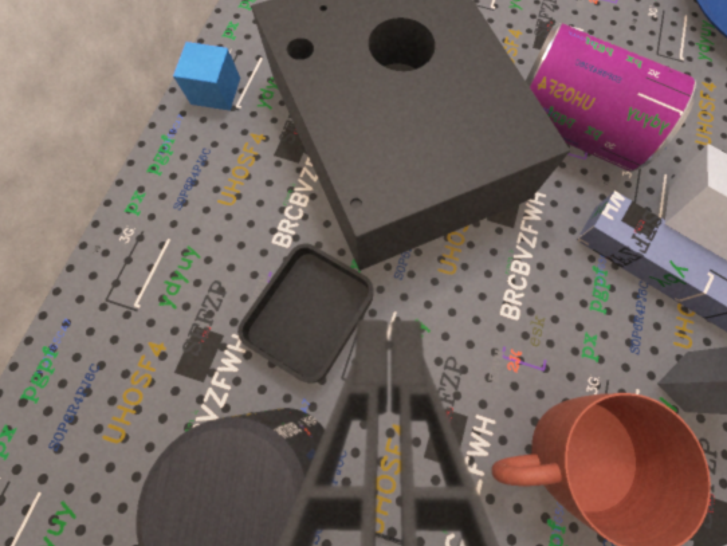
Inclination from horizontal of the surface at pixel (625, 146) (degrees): 79°
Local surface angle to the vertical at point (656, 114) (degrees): 54°
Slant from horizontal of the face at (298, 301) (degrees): 0°
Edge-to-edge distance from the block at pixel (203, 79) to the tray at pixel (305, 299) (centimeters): 14.3 centimeters
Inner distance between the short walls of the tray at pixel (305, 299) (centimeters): 7.7 centimeters
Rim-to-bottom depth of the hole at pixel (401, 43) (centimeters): 4.4 centimeters
